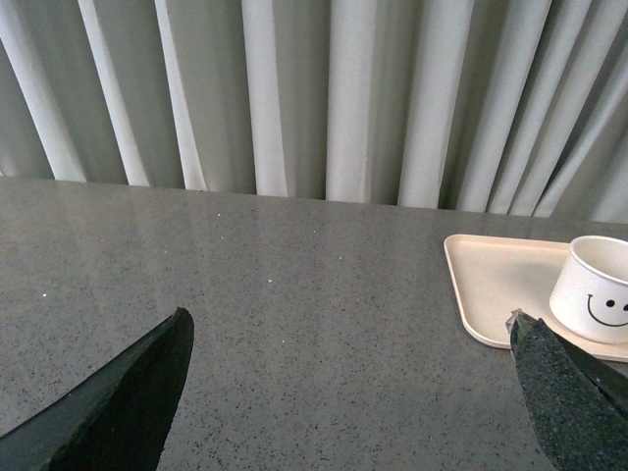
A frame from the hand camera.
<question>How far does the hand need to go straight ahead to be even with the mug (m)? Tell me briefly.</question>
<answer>That'd be 0.244 metres.</answer>
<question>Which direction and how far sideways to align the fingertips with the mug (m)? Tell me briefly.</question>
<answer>Roughly 0.282 metres to the right.</answer>
